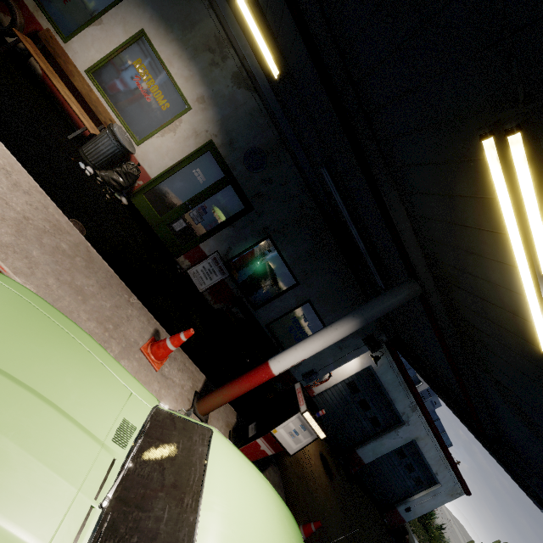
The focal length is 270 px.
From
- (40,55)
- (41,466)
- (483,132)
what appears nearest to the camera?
(41,466)

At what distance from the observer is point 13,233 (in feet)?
10.0

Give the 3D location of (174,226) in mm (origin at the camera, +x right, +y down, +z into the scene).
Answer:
(-2577, -1204, 7203)

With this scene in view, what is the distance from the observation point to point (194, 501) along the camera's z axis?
177 cm

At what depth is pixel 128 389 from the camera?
7.47 feet

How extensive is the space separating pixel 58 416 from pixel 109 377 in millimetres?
513

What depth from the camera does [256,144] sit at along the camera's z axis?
668cm

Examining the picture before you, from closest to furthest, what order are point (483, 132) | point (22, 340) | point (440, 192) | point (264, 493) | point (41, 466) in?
point (41, 466), point (483, 132), point (22, 340), point (264, 493), point (440, 192)

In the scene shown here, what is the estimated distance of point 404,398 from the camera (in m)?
10.9

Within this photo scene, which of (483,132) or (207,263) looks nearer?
(483,132)

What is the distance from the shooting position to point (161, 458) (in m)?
1.97

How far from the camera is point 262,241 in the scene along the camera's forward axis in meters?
7.45

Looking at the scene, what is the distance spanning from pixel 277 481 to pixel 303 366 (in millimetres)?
3738

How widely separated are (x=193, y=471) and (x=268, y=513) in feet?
2.66

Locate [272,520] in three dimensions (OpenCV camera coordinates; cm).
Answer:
(1, 203, 222)

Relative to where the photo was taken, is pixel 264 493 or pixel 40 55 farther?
pixel 40 55

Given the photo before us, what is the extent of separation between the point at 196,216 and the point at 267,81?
3.57 metres

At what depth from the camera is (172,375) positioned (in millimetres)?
4223

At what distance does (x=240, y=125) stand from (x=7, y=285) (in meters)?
5.95

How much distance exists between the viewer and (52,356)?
6.08 feet

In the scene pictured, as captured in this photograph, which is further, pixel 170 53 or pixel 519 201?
pixel 170 53

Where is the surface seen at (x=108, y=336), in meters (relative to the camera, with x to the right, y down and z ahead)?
(-2.09, 0.83, 3.47)

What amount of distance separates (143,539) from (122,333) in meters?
2.67
